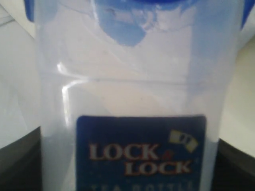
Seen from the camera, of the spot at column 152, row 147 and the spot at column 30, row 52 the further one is the spot at column 30, row 52.
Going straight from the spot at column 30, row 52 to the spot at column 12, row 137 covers 22.0 centimetres.
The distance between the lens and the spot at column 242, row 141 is 22.1 centimetres.
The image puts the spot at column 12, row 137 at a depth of 40.8 centimetres.
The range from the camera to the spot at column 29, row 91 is 46.2 centimetres.
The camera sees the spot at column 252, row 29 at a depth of 14.0 centimetres.
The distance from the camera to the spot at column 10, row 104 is 43.9 centimetres.
